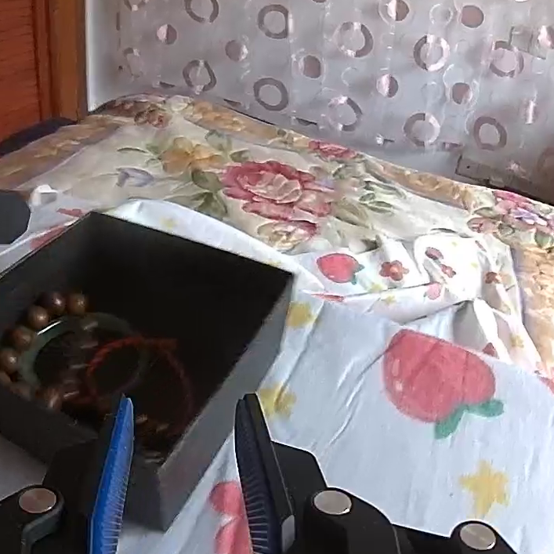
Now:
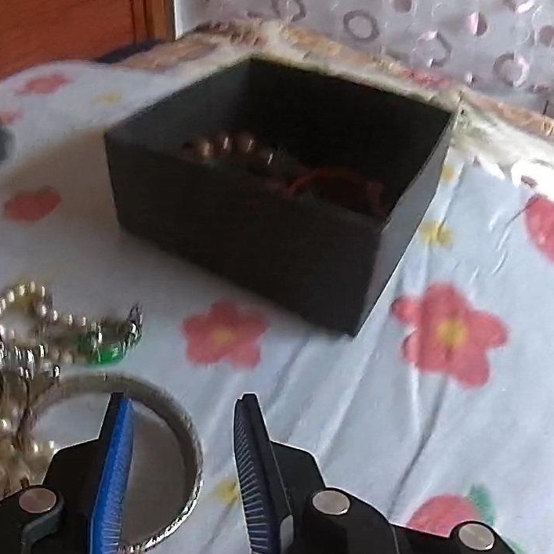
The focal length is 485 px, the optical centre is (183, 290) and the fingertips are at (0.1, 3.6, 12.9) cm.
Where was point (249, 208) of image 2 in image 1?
[46, 424]
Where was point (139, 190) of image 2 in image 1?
out of view
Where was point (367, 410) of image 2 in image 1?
out of view
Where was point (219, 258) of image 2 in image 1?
[36, 453]
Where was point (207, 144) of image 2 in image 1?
[40, 312]
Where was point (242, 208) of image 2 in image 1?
[41, 422]
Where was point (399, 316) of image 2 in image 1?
[217, 505]
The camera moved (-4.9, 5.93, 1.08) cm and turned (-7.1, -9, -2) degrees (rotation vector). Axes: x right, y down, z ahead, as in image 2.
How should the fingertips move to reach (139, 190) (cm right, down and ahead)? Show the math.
Same point in image 1: out of view, so can't triangulate
Estimated depth ≈ 21.1 cm
Right of the camera = (x - centre x) · depth / focal length = (139 - 183) · 21.1 / 485 = -1.9 cm
Down from the camera = (y - centre y) · depth / focal length = (190 - 290) · 21.1 / 485 = -4.4 cm
From the fingertips = (right, down, depth) - fingertips = (-1.9, -4.4, 21.1) - (0.1, 3.6, 12.9) = (-2.0, -8.0, 8.2) cm
If I closed now, would that point be between the fingertips? no
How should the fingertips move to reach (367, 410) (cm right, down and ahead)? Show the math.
Same point in image 1: out of view, so can't triangulate
Estimated depth ≈ 16.3 cm
Right of the camera ≈ 6.7 cm
Down from the camera ≈ 4.4 cm
From the fingertips = (right, down, depth) - fingertips = (6.7, 4.4, 16.3) - (0.1, 3.6, 12.9) = (6.6, 0.8, 3.4) cm
If I closed now, would that point be between the fingertips? no
